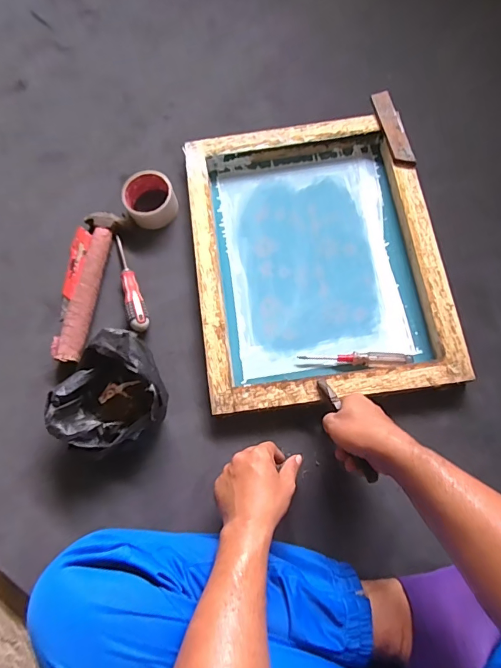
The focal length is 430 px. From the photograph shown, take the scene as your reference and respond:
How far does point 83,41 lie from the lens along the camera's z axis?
2.713ft

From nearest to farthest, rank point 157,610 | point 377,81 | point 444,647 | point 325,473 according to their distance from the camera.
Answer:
point 157,610
point 444,647
point 325,473
point 377,81

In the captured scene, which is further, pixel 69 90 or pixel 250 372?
pixel 69 90

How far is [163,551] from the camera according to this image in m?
0.48

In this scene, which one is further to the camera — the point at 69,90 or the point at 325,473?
the point at 69,90

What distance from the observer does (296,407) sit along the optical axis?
0.62 m

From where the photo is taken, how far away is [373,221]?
0.71m

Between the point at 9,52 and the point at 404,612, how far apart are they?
1145 millimetres

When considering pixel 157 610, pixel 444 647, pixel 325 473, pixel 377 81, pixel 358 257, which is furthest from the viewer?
pixel 377 81

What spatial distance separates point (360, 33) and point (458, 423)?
0.75m

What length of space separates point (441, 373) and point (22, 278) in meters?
0.69

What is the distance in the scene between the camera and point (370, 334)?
26.08 inches

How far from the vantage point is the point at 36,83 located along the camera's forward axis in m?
0.81

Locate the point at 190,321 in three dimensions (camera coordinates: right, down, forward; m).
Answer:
(-0.099, -0.020, 0.700)

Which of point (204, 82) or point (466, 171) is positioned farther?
point (204, 82)

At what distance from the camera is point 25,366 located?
686 millimetres

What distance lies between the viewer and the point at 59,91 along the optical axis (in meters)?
0.81

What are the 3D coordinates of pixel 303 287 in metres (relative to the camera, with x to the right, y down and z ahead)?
(0.087, -0.075, 0.692)

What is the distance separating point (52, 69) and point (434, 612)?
1073 millimetres

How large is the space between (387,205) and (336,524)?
50.9 cm

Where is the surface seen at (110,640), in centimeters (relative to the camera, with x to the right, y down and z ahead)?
(-13.6, 29.9, 41.4)

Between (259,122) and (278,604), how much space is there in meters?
0.76

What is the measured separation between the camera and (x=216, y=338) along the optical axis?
0.64 metres
